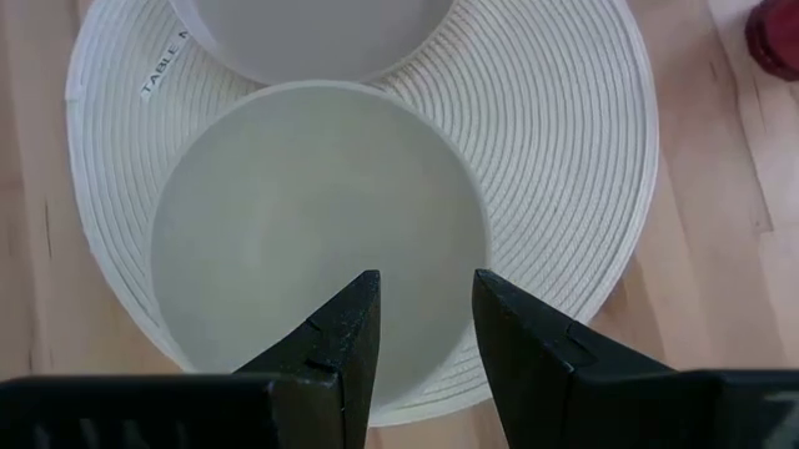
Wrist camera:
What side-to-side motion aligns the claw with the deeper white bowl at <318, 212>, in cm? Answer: 6.0 centimeters to the left
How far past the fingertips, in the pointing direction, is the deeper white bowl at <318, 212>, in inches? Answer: 5.4 inches
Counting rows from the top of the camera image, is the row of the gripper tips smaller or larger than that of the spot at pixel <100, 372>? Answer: smaller
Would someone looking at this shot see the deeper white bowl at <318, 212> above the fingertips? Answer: yes
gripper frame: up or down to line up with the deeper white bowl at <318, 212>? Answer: down
